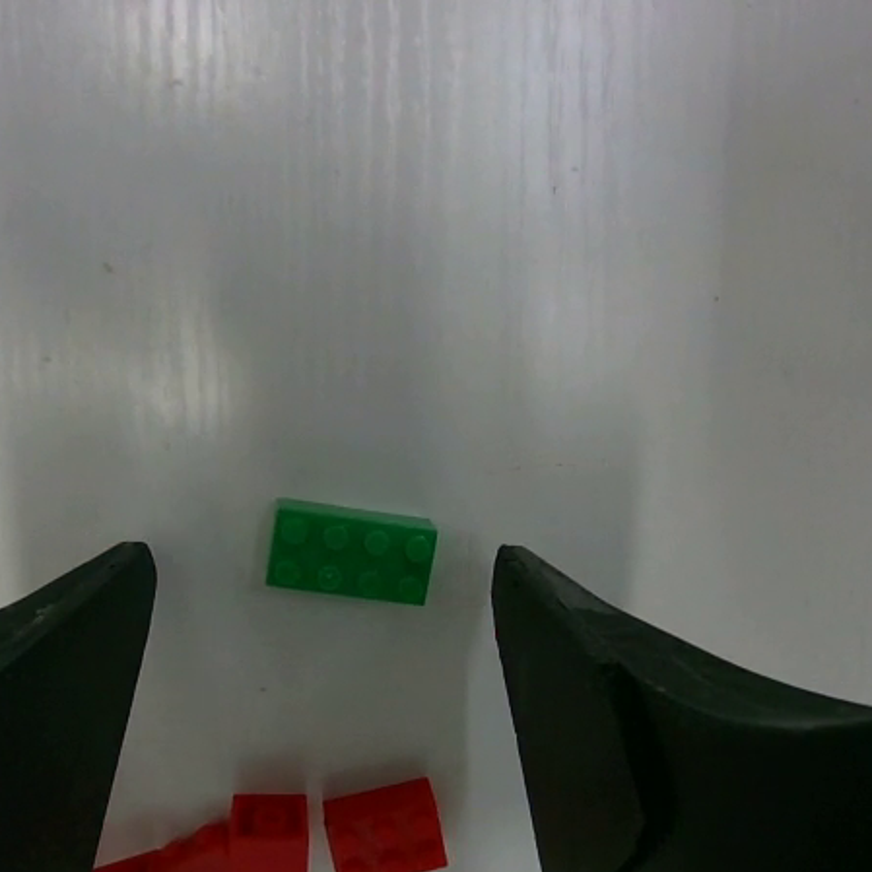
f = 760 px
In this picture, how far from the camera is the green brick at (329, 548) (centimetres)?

14.5 centimetres

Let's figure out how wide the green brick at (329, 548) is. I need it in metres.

0.017 metres

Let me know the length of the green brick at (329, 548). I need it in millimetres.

31 millimetres

